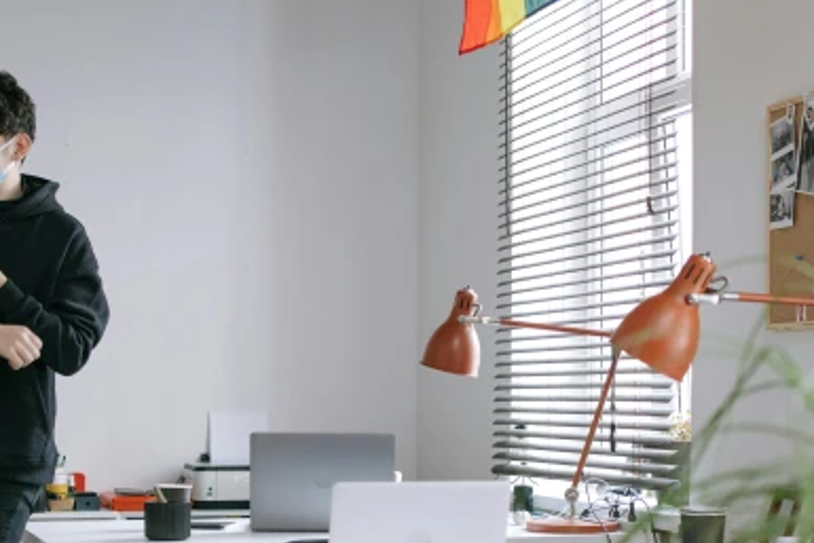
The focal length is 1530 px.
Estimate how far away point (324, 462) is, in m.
3.447
